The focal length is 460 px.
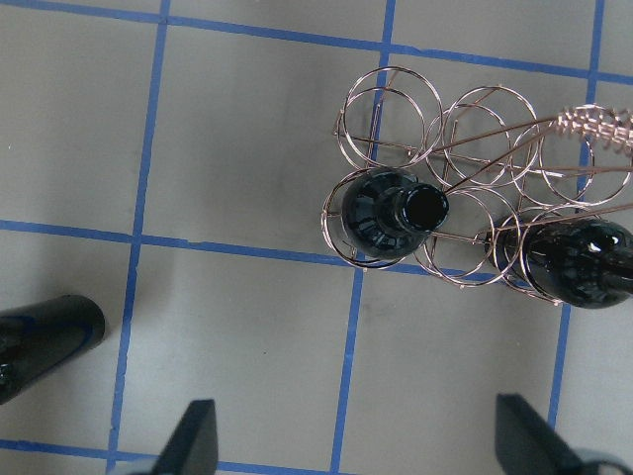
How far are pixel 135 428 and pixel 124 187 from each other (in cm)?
26.4

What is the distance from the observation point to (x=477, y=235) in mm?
505

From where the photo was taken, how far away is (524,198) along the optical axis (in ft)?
1.669

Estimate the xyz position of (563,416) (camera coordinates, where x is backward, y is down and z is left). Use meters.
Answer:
(-0.515, 0.206, -0.273)

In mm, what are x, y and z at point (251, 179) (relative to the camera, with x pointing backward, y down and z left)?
(-498, -60, 77)

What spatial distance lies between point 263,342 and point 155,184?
0.208 m

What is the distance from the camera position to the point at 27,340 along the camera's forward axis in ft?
1.178

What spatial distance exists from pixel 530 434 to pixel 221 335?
1.368ft

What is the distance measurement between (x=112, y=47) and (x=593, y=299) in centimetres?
51.7

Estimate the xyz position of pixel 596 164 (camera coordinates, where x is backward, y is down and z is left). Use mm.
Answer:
(-514, -79, -310)

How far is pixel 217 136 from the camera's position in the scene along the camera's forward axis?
49.5cm

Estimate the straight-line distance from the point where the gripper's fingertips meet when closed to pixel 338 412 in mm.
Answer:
372

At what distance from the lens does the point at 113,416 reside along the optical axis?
497 mm

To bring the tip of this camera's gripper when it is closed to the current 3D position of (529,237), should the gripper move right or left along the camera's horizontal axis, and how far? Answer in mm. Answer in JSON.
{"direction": "right", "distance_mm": 169}

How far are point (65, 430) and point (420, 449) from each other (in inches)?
15.39

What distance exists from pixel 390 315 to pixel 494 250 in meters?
0.130

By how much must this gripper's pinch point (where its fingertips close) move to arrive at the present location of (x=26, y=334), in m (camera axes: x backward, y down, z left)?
(-0.202, 0.020, 0.246)

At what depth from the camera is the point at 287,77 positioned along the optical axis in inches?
19.57

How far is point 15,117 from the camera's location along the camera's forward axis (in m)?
0.487

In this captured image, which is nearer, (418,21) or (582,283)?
(582,283)

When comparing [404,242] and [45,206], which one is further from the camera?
[45,206]

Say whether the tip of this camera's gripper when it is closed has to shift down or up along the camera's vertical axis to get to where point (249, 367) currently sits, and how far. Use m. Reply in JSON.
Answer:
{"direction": "down", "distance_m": 0.086}

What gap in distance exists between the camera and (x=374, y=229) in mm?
327

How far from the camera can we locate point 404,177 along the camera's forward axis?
33.8 centimetres

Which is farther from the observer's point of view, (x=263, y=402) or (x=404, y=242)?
(x=263, y=402)
